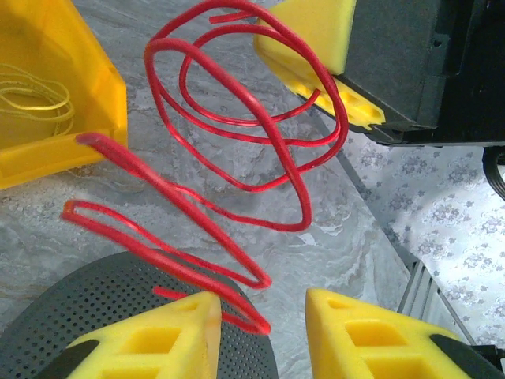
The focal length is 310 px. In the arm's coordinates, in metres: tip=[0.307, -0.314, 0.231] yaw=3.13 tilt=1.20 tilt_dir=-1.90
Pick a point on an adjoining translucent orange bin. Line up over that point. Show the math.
Adjoining translucent orange bin: at (48, 41)
Going straight down, the gripper lands at: (80, 369)
Gap right in the image ≈ -0.126 m
Gap up in the image ≈ 0.266 m
Image right, in the arm's axes = (cos(yaw), sin(yaw)) = (cos(3.13), sin(3.13)) = (-1.000, 0.012)
Image up, in the arm's axes = (-sin(yaw), cos(yaw)) = (-0.012, -1.000)
Move = gap right × image right + gap up × image up = -0.126 × (-1.000, 0.012) + 0.266 × (-0.012, -1.000) = (0.123, -0.268) m
Goal = tip + move = (0.307, -0.314) + (0.123, -0.268) = (0.430, -0.582) m
Distance to move = √(0.123² + (-0.268)²) = 0.295 m
Already lined up (within 0.02 m)? 0.295 ≥ 0.02, so no
